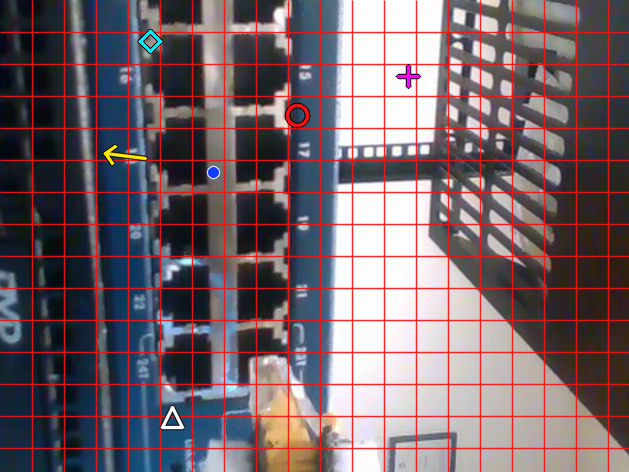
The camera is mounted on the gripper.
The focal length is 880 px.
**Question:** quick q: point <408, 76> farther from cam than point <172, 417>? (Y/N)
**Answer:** Y.

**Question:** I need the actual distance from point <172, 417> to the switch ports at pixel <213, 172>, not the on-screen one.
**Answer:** 5.2 cm.

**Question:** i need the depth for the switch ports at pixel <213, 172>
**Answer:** 16.4 cm.

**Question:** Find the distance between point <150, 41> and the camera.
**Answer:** 15.4 cm.

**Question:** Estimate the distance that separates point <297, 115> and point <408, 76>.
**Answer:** 141.1 cm.

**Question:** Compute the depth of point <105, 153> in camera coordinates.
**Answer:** 15.7 cm.

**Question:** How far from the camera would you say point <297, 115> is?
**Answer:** 16.3 cm.

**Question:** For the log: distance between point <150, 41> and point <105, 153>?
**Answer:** 2.1 cm.

